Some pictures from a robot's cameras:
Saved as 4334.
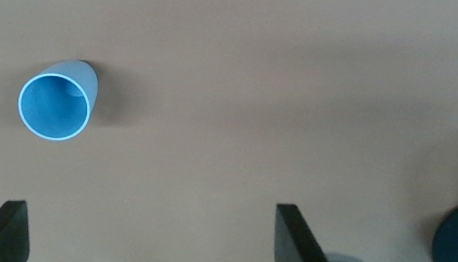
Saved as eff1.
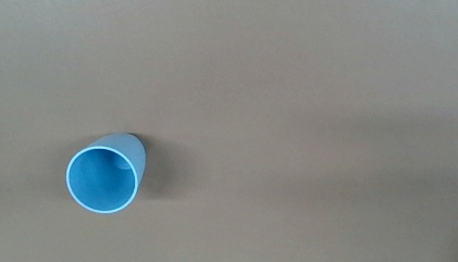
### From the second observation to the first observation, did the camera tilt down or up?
Down

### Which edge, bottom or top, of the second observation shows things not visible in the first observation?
Top

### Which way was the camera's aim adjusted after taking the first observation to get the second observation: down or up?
Up

